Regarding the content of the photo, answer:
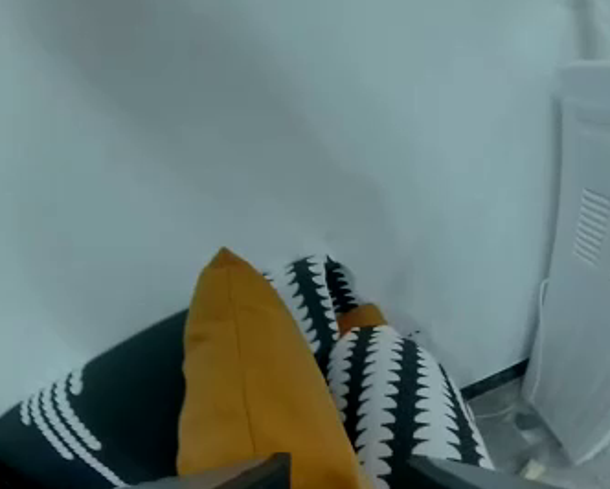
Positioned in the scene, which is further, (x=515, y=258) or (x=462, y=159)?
(x=515, y=258)

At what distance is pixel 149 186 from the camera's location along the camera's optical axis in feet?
1.202

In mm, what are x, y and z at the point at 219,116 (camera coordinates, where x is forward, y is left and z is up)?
(345, 106, 160)

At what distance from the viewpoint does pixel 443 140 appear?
37.6 centimetres

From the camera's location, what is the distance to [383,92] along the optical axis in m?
0.349

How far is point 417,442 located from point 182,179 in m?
0.416

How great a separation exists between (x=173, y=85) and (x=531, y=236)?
62.5 centimetres

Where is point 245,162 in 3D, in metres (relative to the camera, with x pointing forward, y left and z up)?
(0.370, 0.077, 0.107)

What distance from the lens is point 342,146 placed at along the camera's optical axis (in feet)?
1.221

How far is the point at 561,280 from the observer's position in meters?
0.413

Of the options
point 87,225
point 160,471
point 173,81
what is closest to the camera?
point 173,81

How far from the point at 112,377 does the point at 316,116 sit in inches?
21.11

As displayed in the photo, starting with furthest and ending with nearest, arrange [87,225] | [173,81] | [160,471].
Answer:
[160,471]
[87,225]
[173,81]

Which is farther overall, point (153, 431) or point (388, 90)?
point (153, 431)

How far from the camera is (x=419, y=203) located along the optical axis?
1.346 ft

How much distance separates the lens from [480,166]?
0.392m

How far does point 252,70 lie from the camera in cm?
32.8

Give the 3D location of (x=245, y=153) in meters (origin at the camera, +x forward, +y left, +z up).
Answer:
(0.366, 0.077, 0.118)

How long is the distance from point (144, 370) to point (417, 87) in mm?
598

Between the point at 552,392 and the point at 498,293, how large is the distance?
281mm

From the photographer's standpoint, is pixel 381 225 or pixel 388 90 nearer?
pixel 388 90

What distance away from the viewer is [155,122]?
33.8cm

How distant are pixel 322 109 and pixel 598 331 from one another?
582mm
